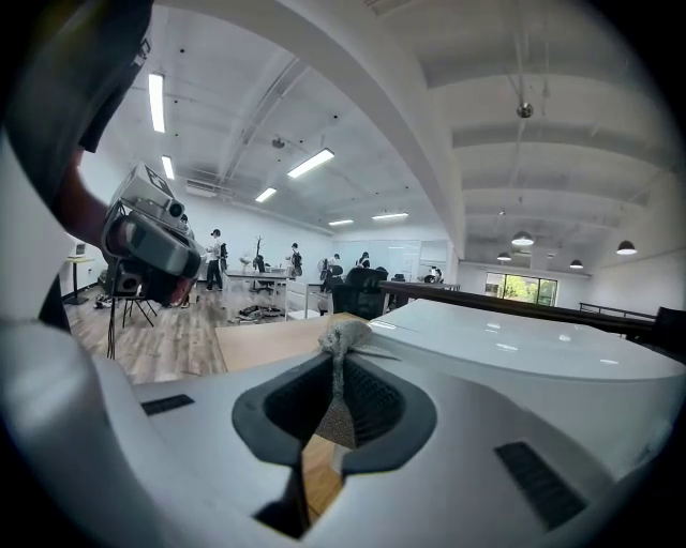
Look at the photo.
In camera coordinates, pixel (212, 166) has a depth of 334 cm.
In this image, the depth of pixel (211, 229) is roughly 443 cm.
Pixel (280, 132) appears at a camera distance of 256 cm.
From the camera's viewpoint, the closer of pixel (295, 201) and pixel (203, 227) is pixel (203, 227).
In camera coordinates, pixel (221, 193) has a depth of 419 cm.
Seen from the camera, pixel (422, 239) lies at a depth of 503 cm.
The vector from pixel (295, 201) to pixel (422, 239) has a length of 493 cm.
